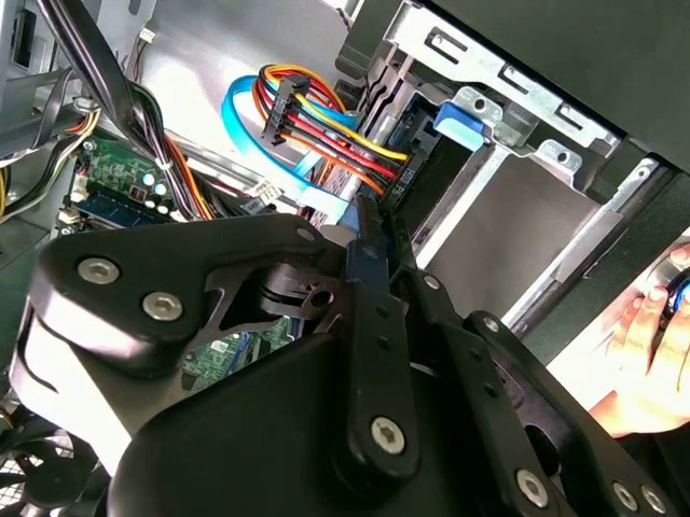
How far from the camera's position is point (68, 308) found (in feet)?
0.211

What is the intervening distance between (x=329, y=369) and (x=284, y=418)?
1.6cm

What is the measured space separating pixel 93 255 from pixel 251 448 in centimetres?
4.2

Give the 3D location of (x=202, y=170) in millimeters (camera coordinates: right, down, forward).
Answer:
(-101, -61, 305)

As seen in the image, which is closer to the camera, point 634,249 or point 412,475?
point 412,475

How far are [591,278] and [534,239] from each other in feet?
0.175

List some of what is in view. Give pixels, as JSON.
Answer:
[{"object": "disk", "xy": [336, 229]}]

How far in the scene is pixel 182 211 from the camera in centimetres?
26.0

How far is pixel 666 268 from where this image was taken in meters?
0.353

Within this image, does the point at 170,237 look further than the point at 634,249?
No

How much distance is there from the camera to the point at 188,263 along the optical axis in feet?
0.269

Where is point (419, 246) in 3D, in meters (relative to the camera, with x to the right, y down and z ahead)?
(0.031, -0.004, 0.171)

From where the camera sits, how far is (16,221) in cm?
31.5

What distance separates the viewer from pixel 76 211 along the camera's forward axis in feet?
0.954

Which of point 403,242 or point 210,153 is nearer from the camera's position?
point 403,242

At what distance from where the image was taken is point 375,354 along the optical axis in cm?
7.9

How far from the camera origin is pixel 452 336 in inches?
3.83

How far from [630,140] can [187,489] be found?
0.151 meters
